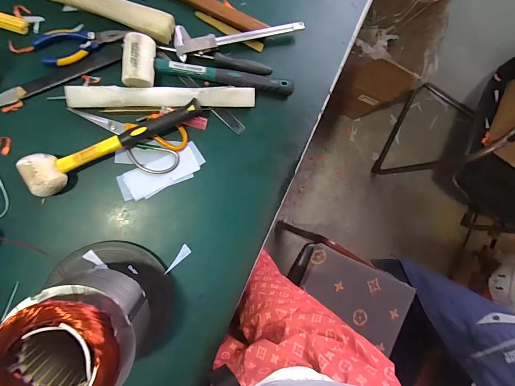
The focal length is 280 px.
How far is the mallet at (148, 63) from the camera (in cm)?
47.4
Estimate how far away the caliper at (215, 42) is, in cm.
49.1
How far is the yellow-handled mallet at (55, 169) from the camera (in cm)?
44.8
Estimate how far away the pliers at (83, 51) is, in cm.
45.3
